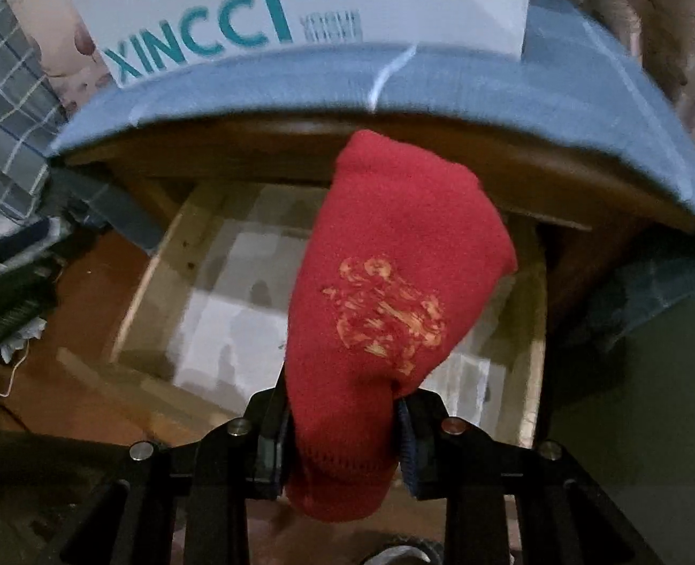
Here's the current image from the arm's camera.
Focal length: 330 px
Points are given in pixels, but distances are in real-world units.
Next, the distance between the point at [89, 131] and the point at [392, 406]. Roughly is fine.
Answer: Around 0.24 meters
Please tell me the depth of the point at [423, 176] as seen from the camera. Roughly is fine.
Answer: Around 0.09 meters
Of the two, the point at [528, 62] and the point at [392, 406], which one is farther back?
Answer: The point at [528, 62]
